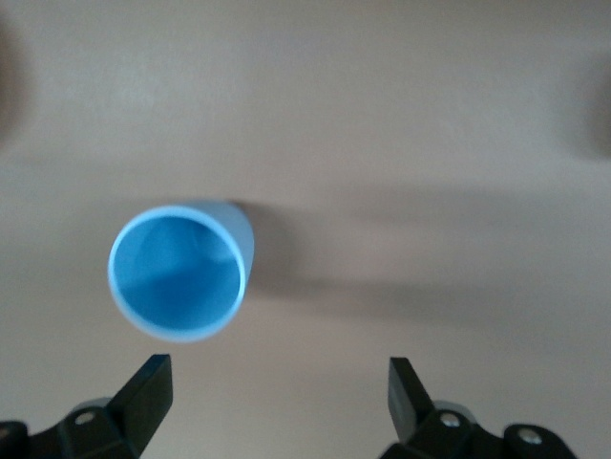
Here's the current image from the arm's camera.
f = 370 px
What's the 3D distance the spot at pixel column 351, row 121 to the spot at pixel column 225, row 292 (centimetres)? Answer in a sentence.
=> A string stretched from the spot at pixel column 351, row 121 to the spot at pixel column 225, row 292 would measure 16.0 centimeters.
What is the distance between the camera and the spot at pixel column 295, row 234 (centimetres)? Answer in a sentence.
=> The spot at pixel column 295, row 234 sits 31.1 centimeters from the camera.
Tell me if the spot at pixel column 52, row 177 is nearer to the camera than 47 centimeters. Reply YES or NO.
=> YES.
Which is closer: the spot at pixel column 554, row 354, the spot at pixel column 480, row 145? Answer in a sentence.
=> Between the spot at pixel column 554, row 354 and the spot at pixel column 480, row 145, the lens is nearest to the spot at pixel column 480, row 145.
Estimate how far from the lens the spot at pixel column 351, row 121 is. (in centimetres) Answer in a sentence.
=> The depth at the spot at pixel column 351, row 121 is 28.8 centimeters.
As seen in the photo, which lies farther from the camera: the spot at pixel column 225, row 292 or the spot at pixel column 37, row 293? Answer in a sentence.
=> Of the spot at pixel column 225, row 292 and the spot at pixel column 37, row 293, the camera is farther from the spot at pixel column 37, row 293.
how far the spot at pixel column 480, row 145 from the spot at pixel column 554, row 354
(in centimetres) Answer in a sentence.
=> The real-world distance between the spot at pixel column 480, row 145 and the spot at pixel column 554, row 354 is approximately 20.6 centimeters.
Measure the straight-line distance from the spot at pixel column 295, row 234 to the spot at pixel column 52, row 177. (in centimetres) Answer in a sentence.
=> The distance from the spot at pixel column 295, row 234 to the spot at pixel column 52, row 177 is 20.5 centimeters.
